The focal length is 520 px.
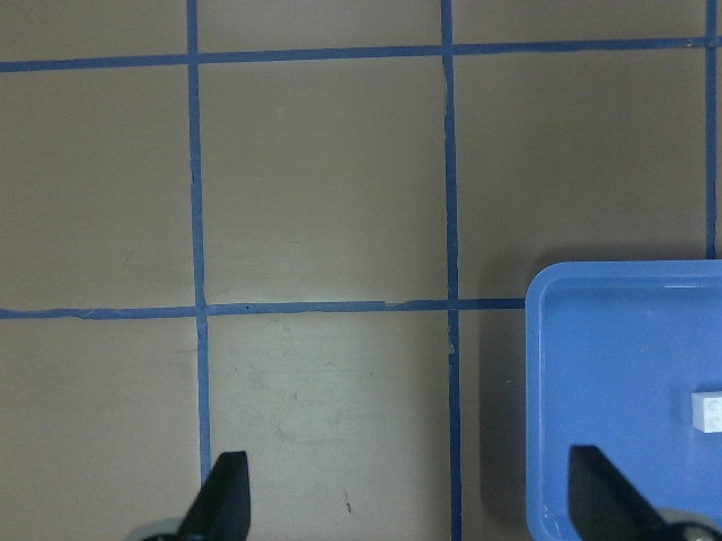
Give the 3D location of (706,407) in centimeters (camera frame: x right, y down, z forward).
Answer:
(30.8, 12.1, 46.8)

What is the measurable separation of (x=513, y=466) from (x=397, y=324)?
17.4cm

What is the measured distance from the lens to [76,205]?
0.499m

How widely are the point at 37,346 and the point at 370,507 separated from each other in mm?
356

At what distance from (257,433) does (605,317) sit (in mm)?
345

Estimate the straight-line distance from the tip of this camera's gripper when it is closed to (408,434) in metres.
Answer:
0.351

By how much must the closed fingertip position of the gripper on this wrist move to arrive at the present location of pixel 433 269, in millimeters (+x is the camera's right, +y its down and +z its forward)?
(53, -60, 331)

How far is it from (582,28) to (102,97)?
17.91 inches

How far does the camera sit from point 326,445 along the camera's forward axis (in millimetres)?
499

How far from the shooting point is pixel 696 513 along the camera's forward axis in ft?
1.604

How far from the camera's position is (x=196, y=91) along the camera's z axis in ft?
1.619

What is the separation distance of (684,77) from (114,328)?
58.5 centimetres

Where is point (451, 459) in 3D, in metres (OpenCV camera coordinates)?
(0.083, 0.177, 0.496)

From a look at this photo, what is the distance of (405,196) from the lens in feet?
1.610

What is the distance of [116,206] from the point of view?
49.8 centimetres

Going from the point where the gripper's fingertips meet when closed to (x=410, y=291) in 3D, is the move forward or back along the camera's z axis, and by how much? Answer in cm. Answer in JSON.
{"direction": "forward", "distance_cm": 33.2}

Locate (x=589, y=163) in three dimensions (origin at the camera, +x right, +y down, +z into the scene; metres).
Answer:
(0.209, -0.101, 0.486)

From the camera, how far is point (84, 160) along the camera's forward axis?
498 millimetres

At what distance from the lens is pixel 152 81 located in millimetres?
494

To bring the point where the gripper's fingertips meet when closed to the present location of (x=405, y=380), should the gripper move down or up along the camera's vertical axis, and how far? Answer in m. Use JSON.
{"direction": "down", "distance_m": 0.045}

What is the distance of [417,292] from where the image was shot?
49.2 cm

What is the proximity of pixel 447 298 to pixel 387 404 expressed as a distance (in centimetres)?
11.5
